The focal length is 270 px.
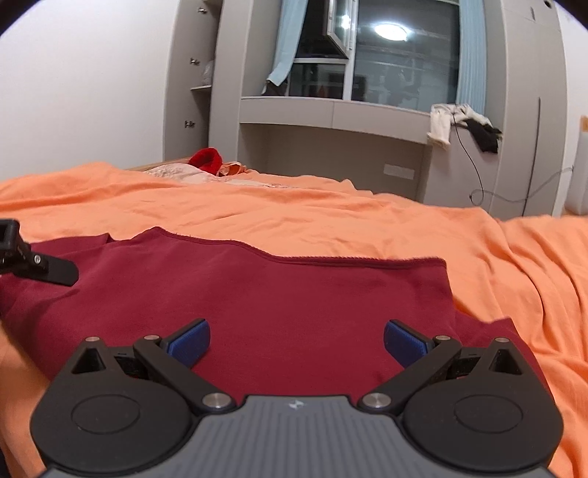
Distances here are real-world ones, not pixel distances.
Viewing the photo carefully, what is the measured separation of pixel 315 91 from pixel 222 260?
2.500 m

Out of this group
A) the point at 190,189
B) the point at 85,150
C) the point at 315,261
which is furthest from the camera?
the point at 85,150

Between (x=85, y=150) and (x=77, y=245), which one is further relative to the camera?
(x=85, y=150)

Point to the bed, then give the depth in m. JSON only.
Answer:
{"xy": [330, 217], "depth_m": 0.493}

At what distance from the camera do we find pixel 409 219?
52.8 centimetres

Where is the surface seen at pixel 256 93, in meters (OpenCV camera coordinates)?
(-0.332, -1.296, 1.856)

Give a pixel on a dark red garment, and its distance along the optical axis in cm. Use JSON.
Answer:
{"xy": [279, 293], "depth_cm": 25.5}

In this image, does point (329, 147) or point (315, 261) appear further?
point (329, 147)

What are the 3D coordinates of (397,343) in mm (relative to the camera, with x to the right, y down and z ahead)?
(45, 39, 114)

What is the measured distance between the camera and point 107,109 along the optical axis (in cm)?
125.6

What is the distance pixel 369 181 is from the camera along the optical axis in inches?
85.26

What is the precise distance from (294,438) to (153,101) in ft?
7.258

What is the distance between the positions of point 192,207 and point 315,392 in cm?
44.8

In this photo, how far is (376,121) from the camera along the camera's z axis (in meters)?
1.512

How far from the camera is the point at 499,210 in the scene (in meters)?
1.394

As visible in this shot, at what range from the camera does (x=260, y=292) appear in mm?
252

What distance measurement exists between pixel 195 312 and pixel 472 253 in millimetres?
401

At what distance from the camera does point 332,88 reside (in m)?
2.154

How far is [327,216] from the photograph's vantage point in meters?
0.491
